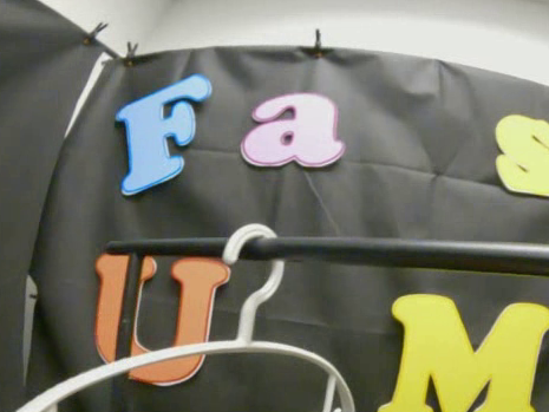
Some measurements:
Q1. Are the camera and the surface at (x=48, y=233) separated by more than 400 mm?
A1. yes

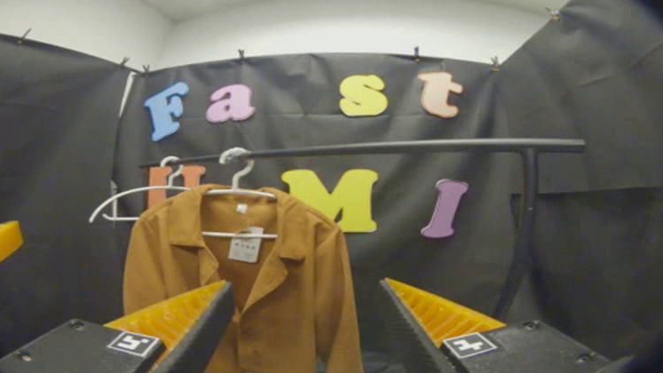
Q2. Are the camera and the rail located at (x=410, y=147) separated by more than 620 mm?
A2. no

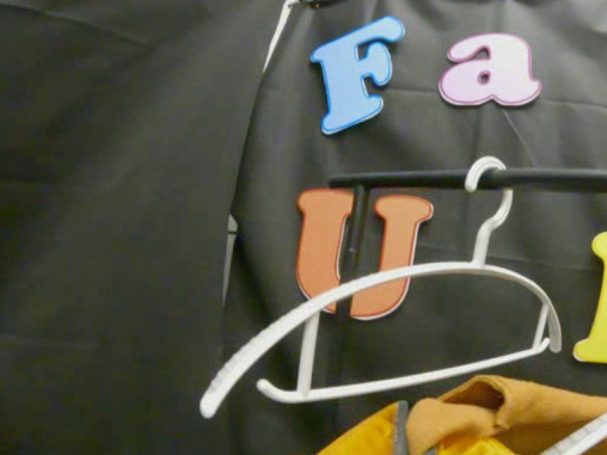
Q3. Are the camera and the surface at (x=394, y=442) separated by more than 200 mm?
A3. no

